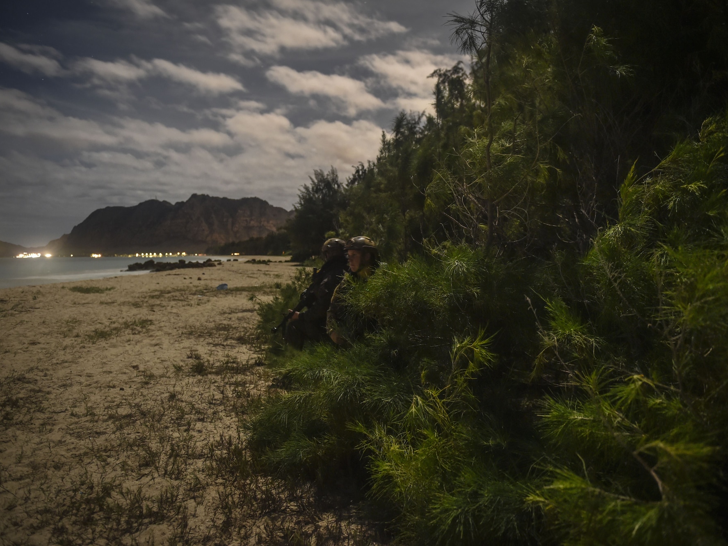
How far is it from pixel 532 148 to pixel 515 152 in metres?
0.13

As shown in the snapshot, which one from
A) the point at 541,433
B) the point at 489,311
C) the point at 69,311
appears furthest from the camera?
the point at 69,311

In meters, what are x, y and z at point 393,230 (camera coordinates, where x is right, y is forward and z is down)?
(0.46, 6.21, -0.65)

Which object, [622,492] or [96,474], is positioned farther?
[96,474]

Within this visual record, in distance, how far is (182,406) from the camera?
4.39m

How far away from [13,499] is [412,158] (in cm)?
572

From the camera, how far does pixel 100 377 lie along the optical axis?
5387mm

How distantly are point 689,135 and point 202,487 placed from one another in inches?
149

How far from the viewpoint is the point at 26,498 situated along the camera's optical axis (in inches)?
107

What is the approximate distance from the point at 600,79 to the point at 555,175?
2.39 ft

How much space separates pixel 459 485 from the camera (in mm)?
1888

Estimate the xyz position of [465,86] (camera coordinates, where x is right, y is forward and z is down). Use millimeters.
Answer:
(1838, 7267, -3375)

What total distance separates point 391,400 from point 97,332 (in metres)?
7.70

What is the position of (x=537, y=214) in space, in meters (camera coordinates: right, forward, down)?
(1.44, 3.33, -0.49)

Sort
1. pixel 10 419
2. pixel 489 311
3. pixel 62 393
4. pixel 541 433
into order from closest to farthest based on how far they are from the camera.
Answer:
pixel 541 433 → pixel 489 311 → pixel 10 419 → pixel 62 393

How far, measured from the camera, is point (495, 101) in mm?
3269

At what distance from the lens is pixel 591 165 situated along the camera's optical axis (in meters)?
2.95

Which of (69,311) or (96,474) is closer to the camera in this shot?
(96,474)

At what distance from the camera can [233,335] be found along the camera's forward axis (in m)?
8.07

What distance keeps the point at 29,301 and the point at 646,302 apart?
15104 mm

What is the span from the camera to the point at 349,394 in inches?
108

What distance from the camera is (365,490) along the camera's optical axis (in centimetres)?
281

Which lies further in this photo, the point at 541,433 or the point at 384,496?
the point at 384,496
